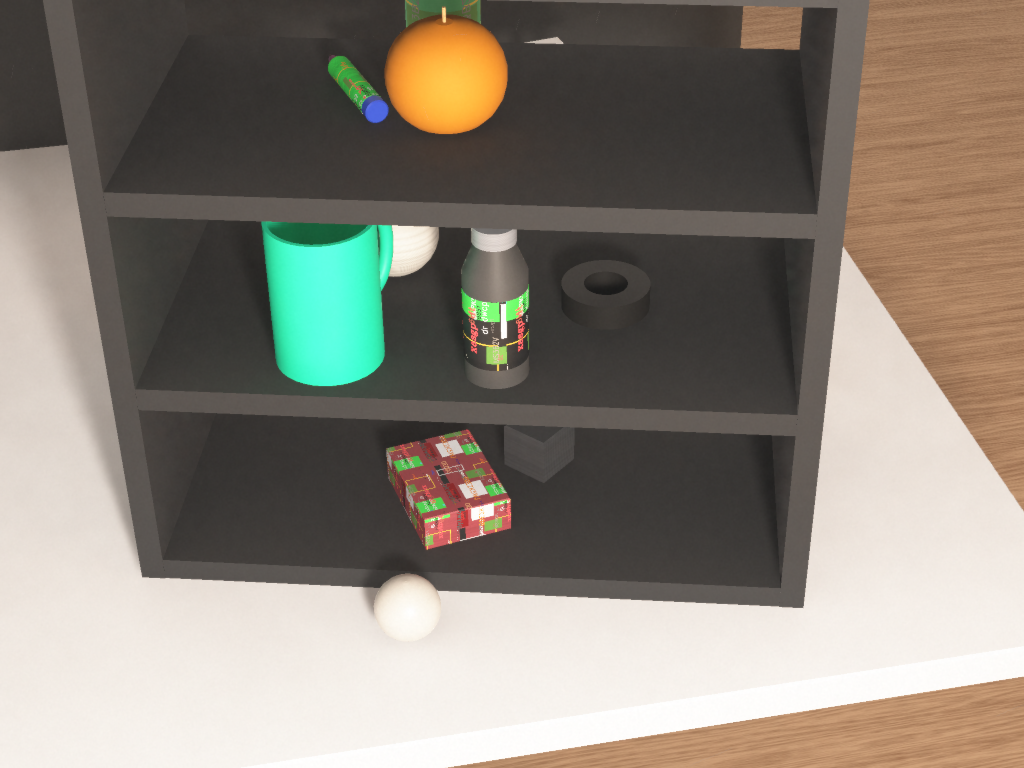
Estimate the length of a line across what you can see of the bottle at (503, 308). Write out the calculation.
Real span ≈ 4.4 cm
Edge pixels: (462, 308), (528, 308)
Span in the image = 528 - 462 = 66 px
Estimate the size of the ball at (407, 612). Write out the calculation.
Real span ≈ 4.6 cm
Edge pixels: (407, 574), (407, 641)
Span in the image = 641 - 574 = 67 px
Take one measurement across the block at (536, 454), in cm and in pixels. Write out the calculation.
Real span ≈ 5.4 cm
Edge pixels: (504, 454), (573, 454)
Span in the image = 573 - 504 = 69 px
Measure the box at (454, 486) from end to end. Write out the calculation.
Real span ≈ 7.5 cm
Edge pixels: (400, 500), (496, 476)
Span in the image = √((496 - 400)² + (500 - 476)²) = 99 px
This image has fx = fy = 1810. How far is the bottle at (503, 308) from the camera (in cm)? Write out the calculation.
Depth = focal length · real span / span in the image = 1810 · 4.4 / 66 = 120.7 cm
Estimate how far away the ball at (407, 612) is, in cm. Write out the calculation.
Depth = focal length · real span / span in the image = 1810 · 4.6 / 67 = 124.3 cm
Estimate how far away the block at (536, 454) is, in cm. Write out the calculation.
Depth = focal length · real span / span in the image = 1810 · 5.4 / 69 = 141.7 cm
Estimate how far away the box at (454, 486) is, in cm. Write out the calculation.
Depth = focal length · real span / span in the image = 1810 · 7.5 / 99 = 137.1 cm
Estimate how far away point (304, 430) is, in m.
1.462
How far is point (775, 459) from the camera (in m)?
1.400
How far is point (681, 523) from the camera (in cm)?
136.1
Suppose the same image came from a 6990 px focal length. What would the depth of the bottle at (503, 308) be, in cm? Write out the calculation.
Depth = focal length · real span / span in the image = 6990 · 4.4 / 66 = 466.0 cm
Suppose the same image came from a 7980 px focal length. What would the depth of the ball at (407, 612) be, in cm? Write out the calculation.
Depth = focal length · real span / span in the image = 7980 · 4.6 / 67 = 547.9 cm
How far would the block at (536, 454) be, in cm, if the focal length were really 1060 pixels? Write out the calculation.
Depth = focal length · real span / span in the image = 1060 · 5.4 / 69 = 83.0 cm
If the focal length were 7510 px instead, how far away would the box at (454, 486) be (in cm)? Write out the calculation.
Depth = focal length · real span / span in the image = 7510 · 7.5 / 99 = 568.9 cm
